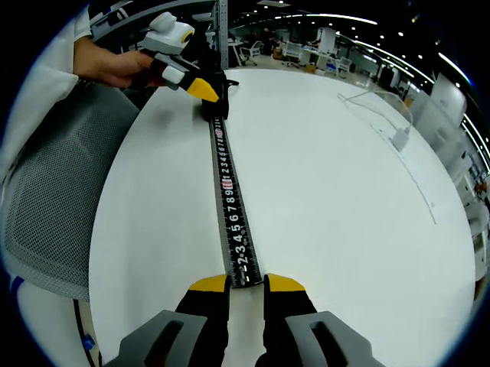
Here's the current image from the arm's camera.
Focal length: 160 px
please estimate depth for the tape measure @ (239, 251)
12.9 centimetres
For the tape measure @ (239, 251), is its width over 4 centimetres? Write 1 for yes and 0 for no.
0
